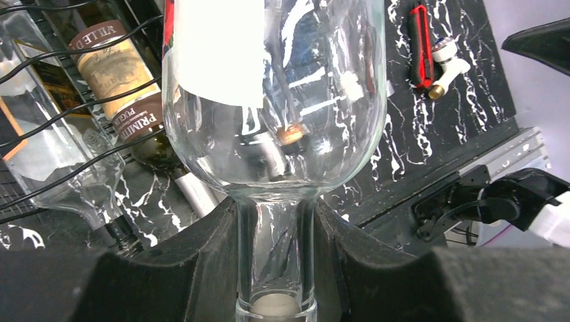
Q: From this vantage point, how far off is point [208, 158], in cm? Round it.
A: The depth is 11cm.
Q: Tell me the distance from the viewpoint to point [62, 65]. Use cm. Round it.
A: 27cm, roughly.
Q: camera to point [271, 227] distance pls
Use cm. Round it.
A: That's 12cm.
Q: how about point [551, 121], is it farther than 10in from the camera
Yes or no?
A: Yes.
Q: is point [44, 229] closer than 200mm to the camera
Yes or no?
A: No.
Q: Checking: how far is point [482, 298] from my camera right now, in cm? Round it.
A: 3cm from the camera.
